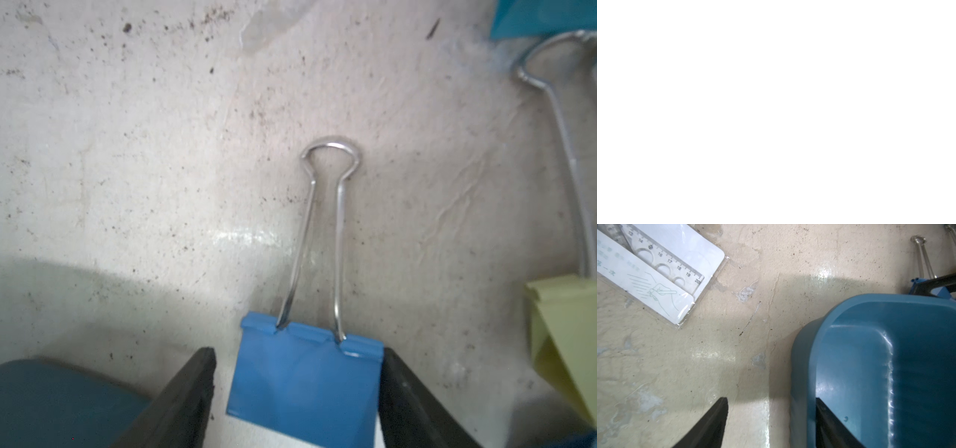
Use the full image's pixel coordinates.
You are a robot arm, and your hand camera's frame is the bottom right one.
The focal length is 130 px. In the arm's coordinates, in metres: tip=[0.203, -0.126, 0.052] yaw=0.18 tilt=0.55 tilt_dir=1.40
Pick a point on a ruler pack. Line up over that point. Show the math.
Ruler pack: pixel (655, 269)
Where the gripper would land: (765, 385)
Error right in the image ≈ -0.099 m
Error up in the image ≈ 0.105 m
Image right, in the arm's axes = (cos(yaw), sin(yaw)) = (cos(0.18), sin(0.18)) = (0.984, 0.179)
Image up, in the arm's axes = (-sin(yaw), cos(yaw)) = (-0.179, 0.984)
Move = error right × image right + error up × image up = -0.099 × (0.984, 0.179) + 0.105 × (-0.179, 0.984) = (-0.116, 0.086) m
New position = tip + move = (0.203, -0.126) + (-0.116, 0.086) = (0.087, -0.040) m
Length of the move = √((-0.116)² + 0.086²) = 0.144 m
Lined up before the move (within 0.02 m)? 0.144 ≥ 0.02, so no
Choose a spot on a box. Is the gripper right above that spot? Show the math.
Box: pixel (888, 359)
Where the gripper would land: (765, 385)
Error right in the image ≈ 0.154 m
Error up in the image ≈ 0.021 m
Image right, in the arm's axes = (cos(yaw), sin(yaw)) = (cos(0.18), sin(0.18)) = (0.984, 0.179)
Image up, in the arm's axes = (-sin(yaw), cos(yaw)) = (-0.179, 0.984)
Move = error right × image right + error up × image up = 0.154 × (0.984, 0.179) + 0.021 × (-0.179, 0.984) = (0.148, 0.048) m
New position = tip + move = (0.203, -0.126) + (0.148, 0.048) = (0.351, -0.078) m
Length of the move = √(0.148² + 0.048²) = 0.156 m
Lined up (within 0.02 m)? 0.156 ≥ 0.02, so no
